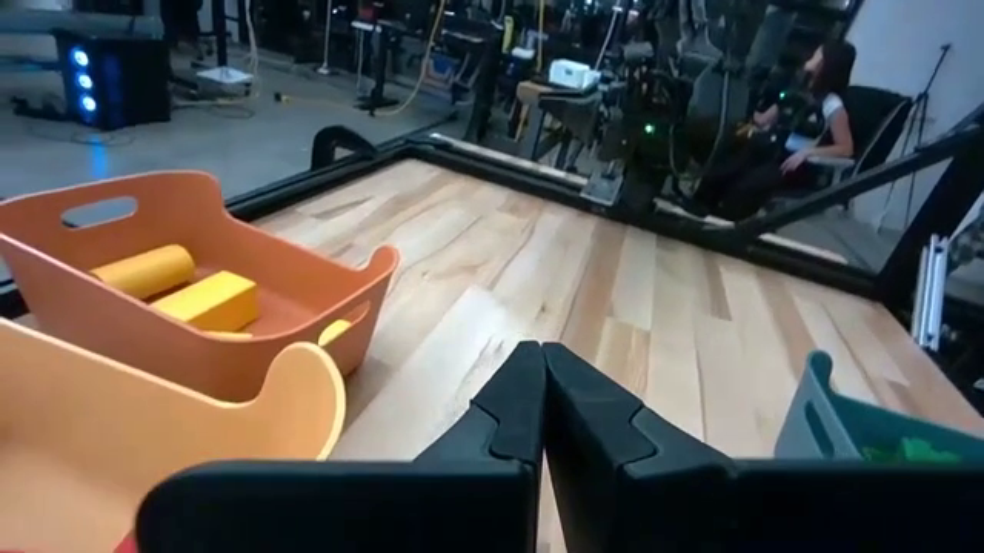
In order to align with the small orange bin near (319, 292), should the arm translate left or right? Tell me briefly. Left, I think.
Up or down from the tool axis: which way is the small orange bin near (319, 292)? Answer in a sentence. It's down in the gripper's frame.
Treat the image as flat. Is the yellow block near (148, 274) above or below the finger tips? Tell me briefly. The yellow block near (148, 274) appears above the finger tips in the image.
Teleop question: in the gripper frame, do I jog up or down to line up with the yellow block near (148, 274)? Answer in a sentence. Move the gripper down.
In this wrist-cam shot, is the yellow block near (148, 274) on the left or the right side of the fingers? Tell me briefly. Left, I think.
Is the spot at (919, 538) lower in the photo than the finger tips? Yes.
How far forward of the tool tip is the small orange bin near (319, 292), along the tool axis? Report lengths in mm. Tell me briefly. Close to 247 millimetres.
